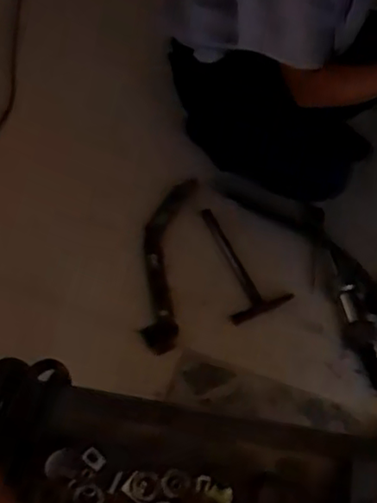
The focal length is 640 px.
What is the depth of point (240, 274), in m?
1.555
